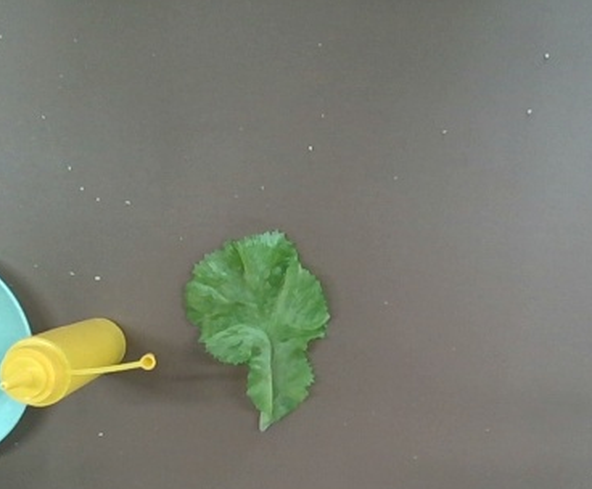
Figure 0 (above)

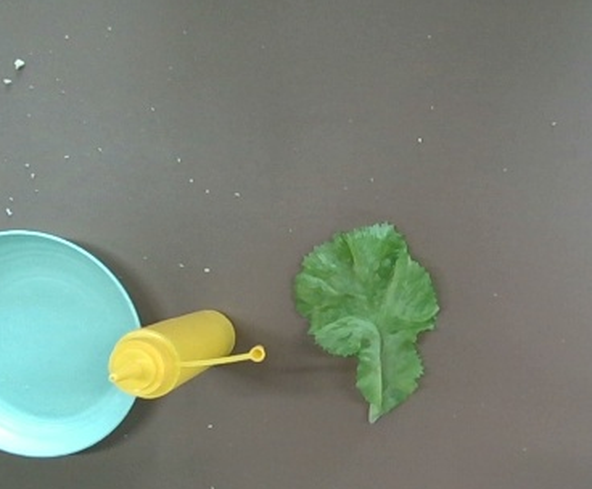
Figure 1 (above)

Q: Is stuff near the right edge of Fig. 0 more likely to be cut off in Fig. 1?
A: yes
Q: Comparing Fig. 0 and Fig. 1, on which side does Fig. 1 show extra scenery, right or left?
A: left
